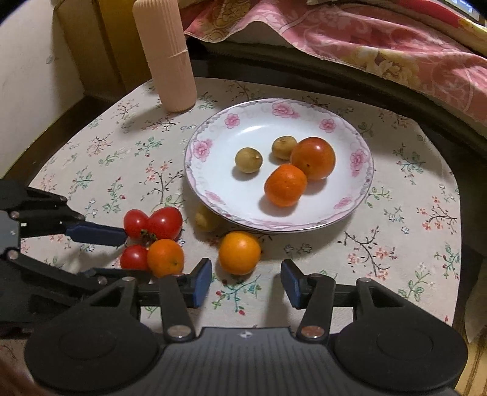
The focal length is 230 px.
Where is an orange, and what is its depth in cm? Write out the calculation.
Position in the image: (239, 252)
Edges: (238, 276), (241, 231)
Apparent size = √((241 - 238)² + (276 - 231)²) = 45 px
Real size ≈ 3.4 cm
Depth = focal length · real size / apparent size = 230 · 3.4 / 45 = 17.4 cm
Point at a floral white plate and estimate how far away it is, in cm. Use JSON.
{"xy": [213, 128], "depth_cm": 24.0}
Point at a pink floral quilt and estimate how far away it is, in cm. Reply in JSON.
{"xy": [365, 40], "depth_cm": 17.6}
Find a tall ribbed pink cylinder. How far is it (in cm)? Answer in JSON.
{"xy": [166, 55], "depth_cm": 23.0}
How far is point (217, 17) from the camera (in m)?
0.242
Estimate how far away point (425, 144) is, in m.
0.200
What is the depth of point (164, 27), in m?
0.196
